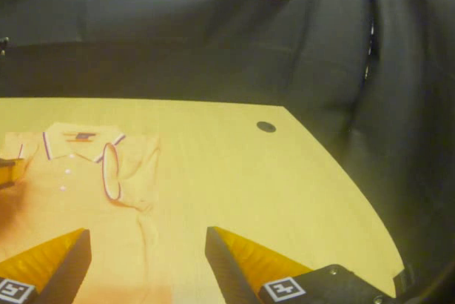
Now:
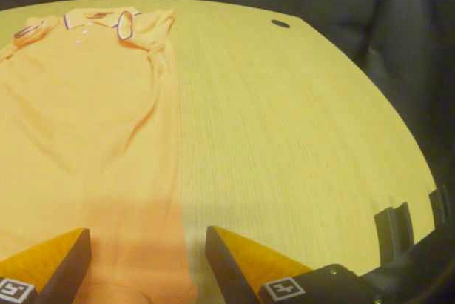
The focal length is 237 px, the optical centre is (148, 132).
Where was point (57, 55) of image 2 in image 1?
[43, 209]
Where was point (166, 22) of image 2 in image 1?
[152, 157]
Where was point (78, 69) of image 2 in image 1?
hidden
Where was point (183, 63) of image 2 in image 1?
[173, 225]
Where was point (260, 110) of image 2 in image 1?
hidden
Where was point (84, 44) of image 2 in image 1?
[69, 193]
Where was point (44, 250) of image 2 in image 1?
on the gripper
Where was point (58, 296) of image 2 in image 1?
on the gripper
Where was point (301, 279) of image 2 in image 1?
on the gripper
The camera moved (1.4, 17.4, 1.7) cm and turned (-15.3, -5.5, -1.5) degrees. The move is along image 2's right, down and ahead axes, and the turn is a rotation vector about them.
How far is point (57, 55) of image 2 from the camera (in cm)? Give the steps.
Same point in image 1: (43, 209)
Lens distortion: too large to triangulate
Depth ~ 33.4 cm
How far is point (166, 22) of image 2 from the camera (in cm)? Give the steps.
Same point in image 1: (152, 157)
Lens distortion: too large to triangulate
Depth ~ 41.5 cm
